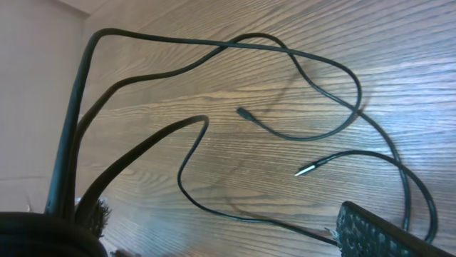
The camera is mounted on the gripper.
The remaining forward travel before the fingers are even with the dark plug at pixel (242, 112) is 28.1 cm.
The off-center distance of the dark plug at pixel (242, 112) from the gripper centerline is 2.5 cm to the right.
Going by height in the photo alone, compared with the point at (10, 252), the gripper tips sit higher.
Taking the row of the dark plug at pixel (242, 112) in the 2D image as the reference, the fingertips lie below it.
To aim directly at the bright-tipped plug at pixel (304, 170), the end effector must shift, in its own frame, down.
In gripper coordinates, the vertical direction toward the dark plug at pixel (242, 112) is down.
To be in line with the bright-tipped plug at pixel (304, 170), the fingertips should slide 10.2 cm to the right.
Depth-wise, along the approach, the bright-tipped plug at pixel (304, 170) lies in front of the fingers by 18.2 cm.
